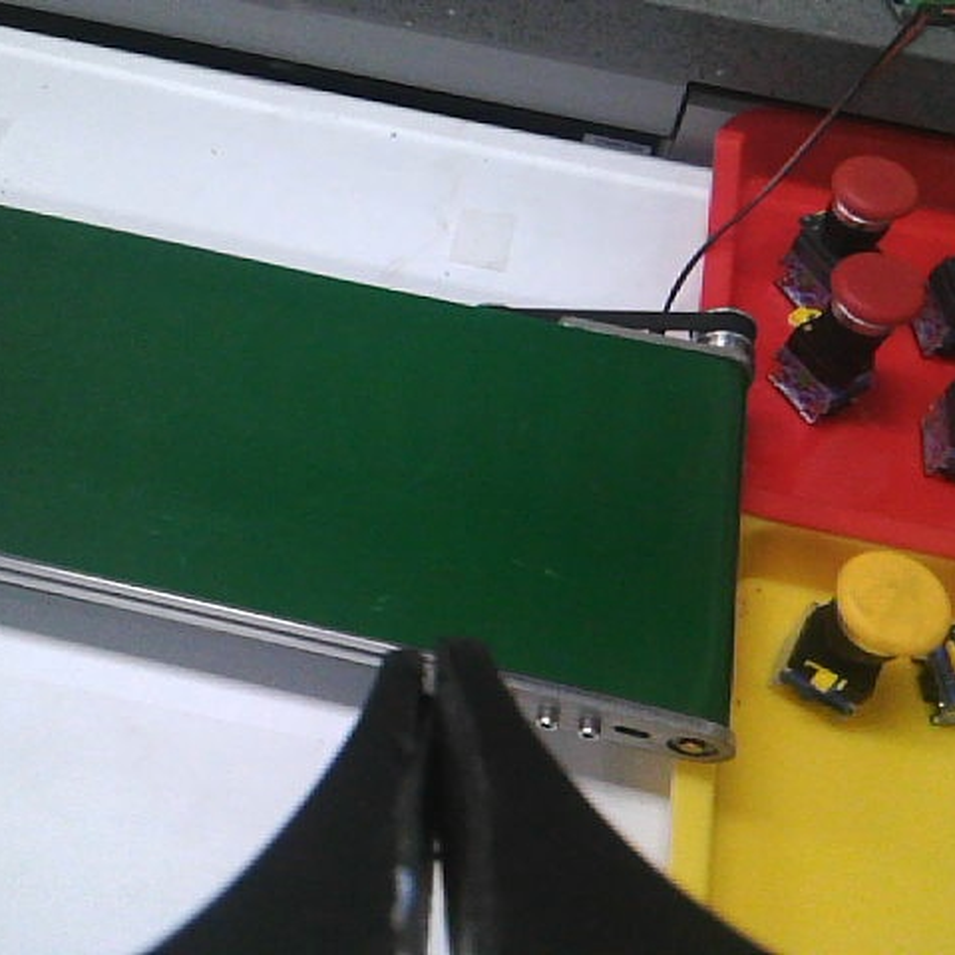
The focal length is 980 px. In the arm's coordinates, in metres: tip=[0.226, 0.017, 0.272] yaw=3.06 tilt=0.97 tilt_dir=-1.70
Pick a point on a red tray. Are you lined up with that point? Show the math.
Red tray: at (846, 476)
Where the gripper would land if lowered straight down: below the picture
Gap right in the picture ≈ 0.197 m
Gap up in the picture ≈ 0.204 m
Picture right, in the arm's axes = (cos(yaw), sin(yaw)) = (cos(3.06), sin(3.06)) = (-0.997, 0.082)
Picture up, in the arm's axes = (-sin(yaw), cos(yaw)) = (-0.082, -0.997)
Move = gap right * picture right + gap up * picture up = 0.197 * (-0.997, 0.082) + 0.204 * (-0.082, -0.997) = (-0.213, -0.187) m
Goal = tip + move = (0.226, 0.017) + (-0.213, -0.187) = (0.013, -0.170) m
Distance to move = sqrt((-0.213)^2 + (-0.187)^2) = 0.283 m
Lined up (within 0.02 m)? 0.283 >= 0.02, so no
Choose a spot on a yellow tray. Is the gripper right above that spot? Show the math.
Yellow tray: at (882, 830)
Where the gripper would land if lowered straight down: below the picture
Gap right in the picture ≈ 0.174 m
Gap up in the picture ≈ 0.053 m
Picture right, in the arm's axes = (cos(yaw), sin(yaw)) = (cos(3.06), sin(3.06)) = (-0.997, 0.082)
Picture up, in the arm's axes = (-sin(yaw), cos(yaw)) = (-0.082, -0.997)
Move = gap right * picture right + gap up * picture up = 0.174 * (-0.997, 0.082) + 0.053 * (-0.082, -0.997) = (-0.178, -0.039) m
Goal = tip + move = (0.226, 0.017) + (-0.178, -0.039) = (0.048, -0.022) m
Distance to move = sqrt((-0.178)^2 + (-0.039)^2) = 0.182 m
Lined up (within 0.02 m)? 0.182 >= 0.02, so no
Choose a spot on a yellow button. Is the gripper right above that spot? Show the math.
Yellow button: at (892, 601)
Where the gripper would land if lowered straight down: below the picture
Gap right in the picture ≈ 0.159 m
Gap up in the picture ≈ 0.106 m
Picture right, in the arm's axes = (cos(yaw), sin(yaw)) = (cos(3.06), sin(3.06)) = (-0.997, 0.082)
Picture up, in the arm's axes = (-sin(yaw), cos(yaw)) = (-0.082, -0.997)
Move = gap right * picture right + gap up * picture up = 0.159 * (-0.997, 0.082) + 0.106 * (-0.082, -0.997) = (-0.167, -0.093) m
Goal = tip + move = (0.226, 0.017) + (-0.167, -0.093) = (0.059, -0.076) m
Distance to move = sqrt((-0.167)^2 + (-0.093)^2) = 0.191 m
Lined up (within 0.02 m)? 0.191 >= 0.02, so no
